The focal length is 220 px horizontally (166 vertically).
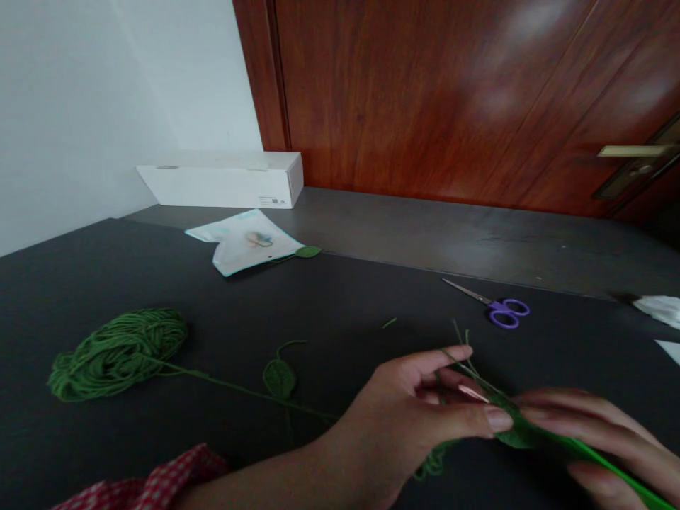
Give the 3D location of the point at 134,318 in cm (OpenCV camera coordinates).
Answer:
(-22.6, 9.3, 24.8)

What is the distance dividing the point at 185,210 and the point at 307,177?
0.400m

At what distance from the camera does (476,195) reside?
0.648 metres

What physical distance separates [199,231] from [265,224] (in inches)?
4.71

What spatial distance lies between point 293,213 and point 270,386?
488mm

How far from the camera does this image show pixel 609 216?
1.948 feet

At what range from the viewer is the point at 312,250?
1.369ft

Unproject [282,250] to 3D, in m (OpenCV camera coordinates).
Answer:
(-0.105, -0.013, 0.411)

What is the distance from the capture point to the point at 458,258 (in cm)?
41.9

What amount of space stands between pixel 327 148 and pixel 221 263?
21.59 inches

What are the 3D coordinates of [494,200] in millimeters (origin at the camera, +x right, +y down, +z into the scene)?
(449, -214, 649)

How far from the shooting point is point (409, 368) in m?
0.175

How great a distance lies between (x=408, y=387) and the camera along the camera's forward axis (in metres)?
0.161

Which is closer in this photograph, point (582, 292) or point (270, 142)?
point (582, 292)

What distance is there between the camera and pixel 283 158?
0.584m

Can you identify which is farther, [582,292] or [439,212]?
[439,212]

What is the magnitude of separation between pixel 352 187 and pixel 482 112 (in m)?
0.392

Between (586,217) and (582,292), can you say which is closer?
(582,292)

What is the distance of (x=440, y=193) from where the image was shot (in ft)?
2.199

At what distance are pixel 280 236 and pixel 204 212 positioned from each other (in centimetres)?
26.1

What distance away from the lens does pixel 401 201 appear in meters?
0.681
